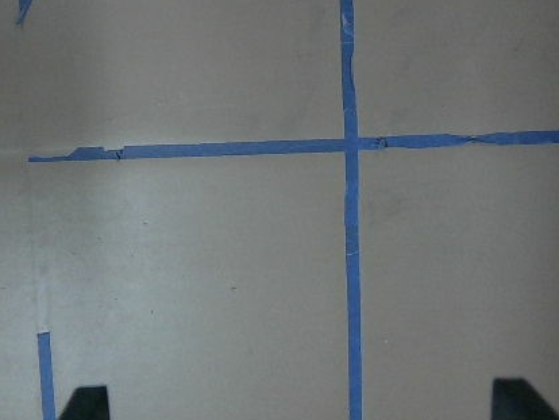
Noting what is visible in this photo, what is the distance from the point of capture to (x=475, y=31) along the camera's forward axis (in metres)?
0.473

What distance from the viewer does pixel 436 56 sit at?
0.475 meters

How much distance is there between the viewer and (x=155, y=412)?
516 millimetres

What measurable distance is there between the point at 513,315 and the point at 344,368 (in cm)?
13.8

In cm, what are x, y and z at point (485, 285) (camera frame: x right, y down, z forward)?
(16.0, 5.8, 50.2)

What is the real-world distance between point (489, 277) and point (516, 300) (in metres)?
0.028

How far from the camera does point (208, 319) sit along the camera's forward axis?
50.4 cm

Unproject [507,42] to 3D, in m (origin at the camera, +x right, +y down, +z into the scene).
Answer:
(0.171, -0.126, 0.474)

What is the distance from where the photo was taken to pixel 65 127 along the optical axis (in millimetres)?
481

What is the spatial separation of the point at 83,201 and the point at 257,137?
5.77 inches

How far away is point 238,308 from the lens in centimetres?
50.3

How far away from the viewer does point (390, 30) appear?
0.472 m

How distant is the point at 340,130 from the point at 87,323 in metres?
0.254

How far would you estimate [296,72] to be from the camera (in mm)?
476

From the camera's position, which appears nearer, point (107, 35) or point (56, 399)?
point (107, 35)

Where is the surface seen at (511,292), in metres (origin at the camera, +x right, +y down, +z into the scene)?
(0.180, 0.064, 0.503)

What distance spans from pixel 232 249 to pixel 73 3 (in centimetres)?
22.6

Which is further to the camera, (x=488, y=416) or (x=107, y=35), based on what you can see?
(x=488, y=416)

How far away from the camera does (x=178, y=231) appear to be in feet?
1.620

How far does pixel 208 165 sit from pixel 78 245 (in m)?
0.122
